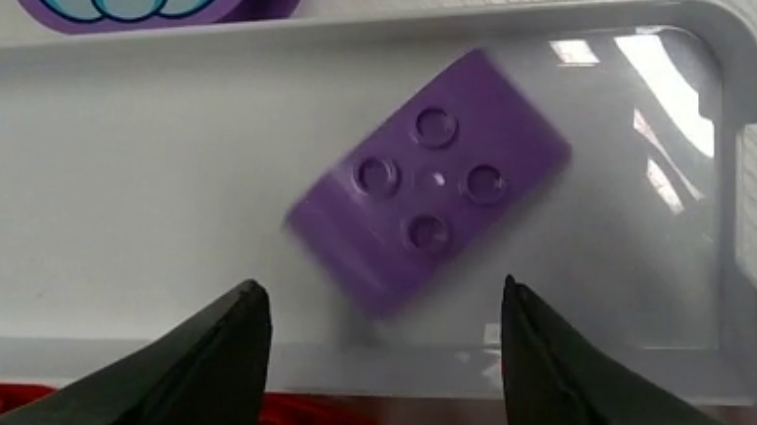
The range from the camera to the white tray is 213 mm.
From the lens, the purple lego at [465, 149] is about 167 mm away.
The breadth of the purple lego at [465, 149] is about 31 mm.
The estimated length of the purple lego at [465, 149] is 59 mm.
